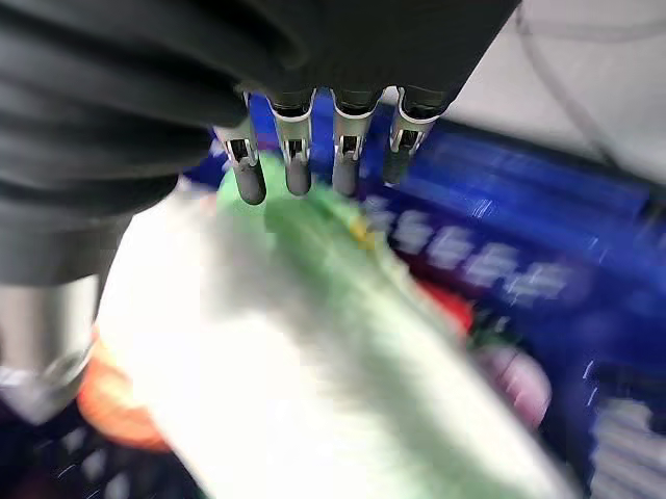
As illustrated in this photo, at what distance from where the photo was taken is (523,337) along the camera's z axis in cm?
30.3

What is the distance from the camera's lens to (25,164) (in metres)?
0.06

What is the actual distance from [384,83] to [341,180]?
0.08 metres

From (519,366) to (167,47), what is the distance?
0.33 metres

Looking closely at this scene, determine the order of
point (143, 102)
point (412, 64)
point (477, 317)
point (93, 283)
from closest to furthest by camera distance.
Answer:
point (143, 102) < point (412, 64) < point (93, 283) < point (477, 317)

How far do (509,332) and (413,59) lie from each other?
31.1 centimetres

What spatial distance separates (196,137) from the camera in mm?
63

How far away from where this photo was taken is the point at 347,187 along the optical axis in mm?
163

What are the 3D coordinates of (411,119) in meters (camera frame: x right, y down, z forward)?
(0.035, -0.053, 0.119)

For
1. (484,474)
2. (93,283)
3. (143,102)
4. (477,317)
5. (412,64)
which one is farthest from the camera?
(477,317)

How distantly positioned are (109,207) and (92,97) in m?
0.03

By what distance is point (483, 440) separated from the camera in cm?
16.4

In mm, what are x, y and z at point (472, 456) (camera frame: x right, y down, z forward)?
(76, 92, 159)

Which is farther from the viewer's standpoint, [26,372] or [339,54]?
[26,372]

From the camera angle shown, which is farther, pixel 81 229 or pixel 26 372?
pixel 26 372

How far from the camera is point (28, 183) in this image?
0.224 feet

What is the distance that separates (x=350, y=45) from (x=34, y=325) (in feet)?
0.42

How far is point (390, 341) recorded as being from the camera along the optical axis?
174mm

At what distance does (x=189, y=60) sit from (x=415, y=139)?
0.11 m

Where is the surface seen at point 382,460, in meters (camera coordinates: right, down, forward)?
(0.030, 0.088, 0.149)

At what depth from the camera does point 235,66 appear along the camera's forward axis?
5.6cm

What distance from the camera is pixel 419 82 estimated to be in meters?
0.08
